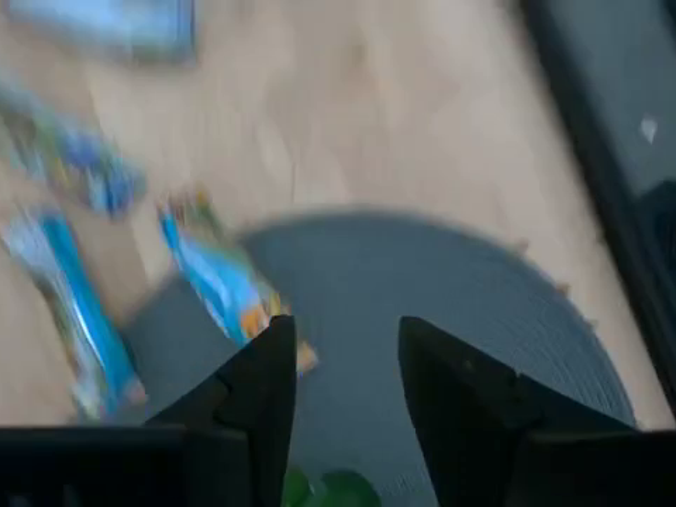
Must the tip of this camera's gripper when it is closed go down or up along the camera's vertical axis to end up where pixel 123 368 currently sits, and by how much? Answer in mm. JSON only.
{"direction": "down", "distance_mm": 49}

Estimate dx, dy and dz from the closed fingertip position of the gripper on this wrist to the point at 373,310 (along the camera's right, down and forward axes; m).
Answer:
(0.021, 0.019, 0.193)

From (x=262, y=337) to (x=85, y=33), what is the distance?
0.302 meters

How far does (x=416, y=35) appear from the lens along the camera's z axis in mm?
330

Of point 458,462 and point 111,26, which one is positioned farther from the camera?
point 111,26

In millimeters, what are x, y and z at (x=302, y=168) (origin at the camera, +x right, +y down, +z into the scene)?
(-25, -57, 307)

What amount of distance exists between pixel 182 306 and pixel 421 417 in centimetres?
22.5

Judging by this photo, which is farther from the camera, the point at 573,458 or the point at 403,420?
the point at 403,420

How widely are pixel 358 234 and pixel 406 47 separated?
0.460 feet

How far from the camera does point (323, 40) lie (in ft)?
1.047

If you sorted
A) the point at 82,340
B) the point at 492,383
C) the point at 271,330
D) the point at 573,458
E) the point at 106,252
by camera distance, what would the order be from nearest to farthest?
1. the point at 573,458
2. the point at 492,383
3. the point at 271,330
4. the point at 82,340
5. the point at 106,252

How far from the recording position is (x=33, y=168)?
0.269m

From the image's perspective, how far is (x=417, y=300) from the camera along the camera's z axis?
30.8 centimetres

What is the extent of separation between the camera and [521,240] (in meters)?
0.325

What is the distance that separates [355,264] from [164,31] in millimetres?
195

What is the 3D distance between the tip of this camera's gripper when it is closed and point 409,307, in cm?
20.3

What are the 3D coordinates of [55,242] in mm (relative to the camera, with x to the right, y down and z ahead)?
(-170, -6, 260)

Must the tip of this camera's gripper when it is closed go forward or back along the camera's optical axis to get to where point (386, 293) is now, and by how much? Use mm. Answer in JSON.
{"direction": "forward", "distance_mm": 196}

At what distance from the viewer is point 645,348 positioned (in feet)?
1.084

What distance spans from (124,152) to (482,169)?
0.244m

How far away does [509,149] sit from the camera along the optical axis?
1.088 feet

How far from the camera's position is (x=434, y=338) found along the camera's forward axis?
9.2 cm

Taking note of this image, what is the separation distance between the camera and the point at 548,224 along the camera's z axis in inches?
12.99

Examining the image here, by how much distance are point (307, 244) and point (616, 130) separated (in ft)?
0.764

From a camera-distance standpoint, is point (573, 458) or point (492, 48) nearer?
point (573, 458)

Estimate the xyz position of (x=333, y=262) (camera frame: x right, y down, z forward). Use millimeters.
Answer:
(-4, 6, 303)

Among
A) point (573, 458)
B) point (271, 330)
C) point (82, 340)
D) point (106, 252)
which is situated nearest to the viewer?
point (573, 458)
